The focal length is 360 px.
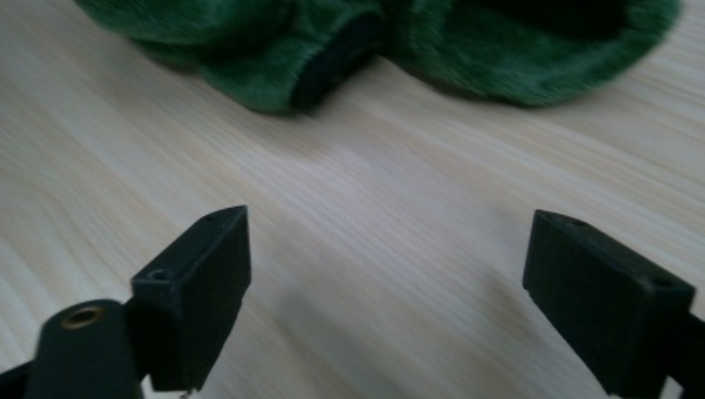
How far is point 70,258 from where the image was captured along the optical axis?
0.402ft

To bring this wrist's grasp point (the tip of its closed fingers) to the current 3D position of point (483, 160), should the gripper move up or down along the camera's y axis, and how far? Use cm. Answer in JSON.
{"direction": "up", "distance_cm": 2.1}

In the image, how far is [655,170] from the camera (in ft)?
0.418

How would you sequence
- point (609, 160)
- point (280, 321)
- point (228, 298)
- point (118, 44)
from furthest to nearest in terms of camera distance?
point (118, 44) > point (609, 160) > point (280, 321) > point (228, 298)

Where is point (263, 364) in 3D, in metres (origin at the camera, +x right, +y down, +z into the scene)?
(-0.025, 0.048, 0.103)

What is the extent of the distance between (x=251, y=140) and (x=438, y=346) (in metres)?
0.100

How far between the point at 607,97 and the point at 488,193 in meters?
0.070

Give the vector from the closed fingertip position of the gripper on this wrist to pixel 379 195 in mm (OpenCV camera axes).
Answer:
(1, -8, 16)

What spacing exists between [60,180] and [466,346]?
158mm

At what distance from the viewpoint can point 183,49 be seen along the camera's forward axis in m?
0.148

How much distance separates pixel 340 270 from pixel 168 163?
80mm

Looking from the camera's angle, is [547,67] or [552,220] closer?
[552,220]

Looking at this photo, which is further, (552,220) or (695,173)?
(695,173)

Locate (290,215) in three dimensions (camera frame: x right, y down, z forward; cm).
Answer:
(-2.2, 0.6, 12.6)

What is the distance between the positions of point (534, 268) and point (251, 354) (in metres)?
0.081

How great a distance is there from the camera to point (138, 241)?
0.408 feet

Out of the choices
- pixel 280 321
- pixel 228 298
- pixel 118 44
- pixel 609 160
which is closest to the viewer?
pixel 228 298

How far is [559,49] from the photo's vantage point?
143 millimetres

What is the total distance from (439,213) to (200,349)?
85 mm

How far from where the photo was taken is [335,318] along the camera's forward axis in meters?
0.109

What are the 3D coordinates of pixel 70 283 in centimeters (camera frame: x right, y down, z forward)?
(-9.3, 2.8, 11.8)

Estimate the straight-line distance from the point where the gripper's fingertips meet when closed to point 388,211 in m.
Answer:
0.013

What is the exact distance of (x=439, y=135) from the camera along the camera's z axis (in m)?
0.139

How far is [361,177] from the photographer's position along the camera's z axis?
13.2 cm

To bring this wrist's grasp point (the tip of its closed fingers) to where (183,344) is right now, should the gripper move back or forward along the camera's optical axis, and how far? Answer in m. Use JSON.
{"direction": "back", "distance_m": 0.054}

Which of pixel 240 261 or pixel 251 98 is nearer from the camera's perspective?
pixel 240 261

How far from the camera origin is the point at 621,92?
0.476 feet
